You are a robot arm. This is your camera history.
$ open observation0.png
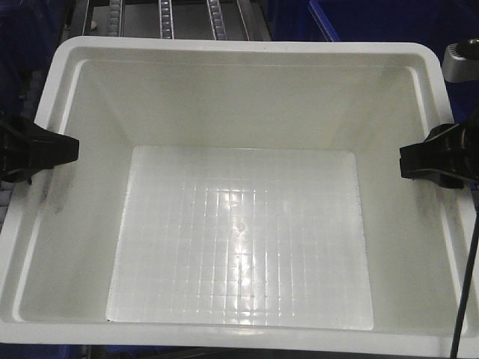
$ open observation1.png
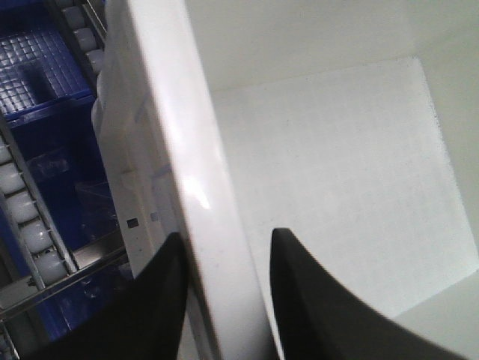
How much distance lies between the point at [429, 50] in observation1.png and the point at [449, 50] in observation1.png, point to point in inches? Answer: ~0.9 in
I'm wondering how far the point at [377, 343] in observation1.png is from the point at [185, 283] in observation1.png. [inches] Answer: I get 2.0 in.
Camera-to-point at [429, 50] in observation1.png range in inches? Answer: Maybe 16.2 in.
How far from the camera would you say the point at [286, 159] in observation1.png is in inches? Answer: Around 13.6 in.
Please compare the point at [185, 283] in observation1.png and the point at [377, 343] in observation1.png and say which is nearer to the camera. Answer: The nearer one is the point at [377, 343] in observation1.png.
